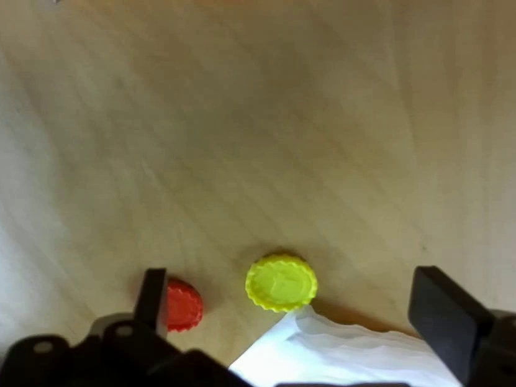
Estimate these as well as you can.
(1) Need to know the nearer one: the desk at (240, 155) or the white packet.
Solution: The desk.
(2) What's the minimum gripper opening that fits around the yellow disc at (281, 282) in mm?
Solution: 32 mm.
